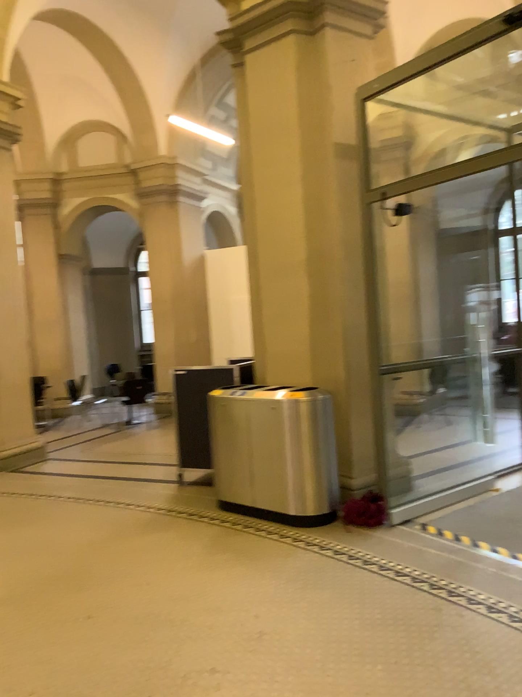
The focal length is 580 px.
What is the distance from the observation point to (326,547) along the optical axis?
12.9 ft

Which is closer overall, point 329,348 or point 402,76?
point 402,76

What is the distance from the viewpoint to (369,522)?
165 inches

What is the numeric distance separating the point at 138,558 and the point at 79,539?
70 centimetres

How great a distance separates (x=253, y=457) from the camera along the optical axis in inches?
182

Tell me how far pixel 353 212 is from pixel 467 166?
1.15 meters

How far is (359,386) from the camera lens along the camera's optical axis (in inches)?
185

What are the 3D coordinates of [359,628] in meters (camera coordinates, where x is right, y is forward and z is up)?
(0.48, 2.88, -1.40)

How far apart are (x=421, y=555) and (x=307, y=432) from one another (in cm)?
117

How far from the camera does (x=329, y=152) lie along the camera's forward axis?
15.9 ft

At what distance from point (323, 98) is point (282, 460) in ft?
9.85

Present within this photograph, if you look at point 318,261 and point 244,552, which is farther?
point 318,261

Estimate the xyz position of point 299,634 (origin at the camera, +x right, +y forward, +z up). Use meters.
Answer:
(0.18, 2.87, -1.42)

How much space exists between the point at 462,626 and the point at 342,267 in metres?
2.87

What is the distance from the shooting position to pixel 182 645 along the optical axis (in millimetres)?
2855

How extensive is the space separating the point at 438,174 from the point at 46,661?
3.66 metres

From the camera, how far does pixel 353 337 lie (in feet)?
15.6

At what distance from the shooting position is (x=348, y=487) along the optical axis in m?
4.80

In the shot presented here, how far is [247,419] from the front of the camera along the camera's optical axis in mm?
4625

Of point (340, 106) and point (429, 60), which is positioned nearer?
point (429, 60)

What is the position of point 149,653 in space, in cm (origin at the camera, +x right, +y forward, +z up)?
(-54, 281, -148)
